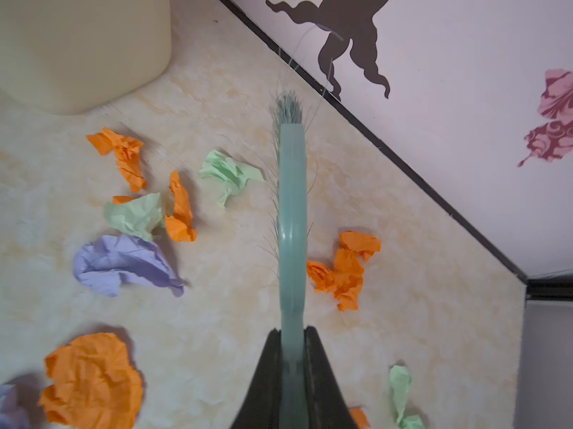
Taking depth into account, the surface at (x=81, y=198) and the surface at (x=559, y=127) are 60.4 cm apart.
Measured point to point, the surface at (x=219, y=70) and the surface at (x=59, y=385) are 37.9 cm apart.
For the surface at (x=559, y=127) versus the surface at (x=59, y=385), closer to the camera is the surface at (x=59, y=385).
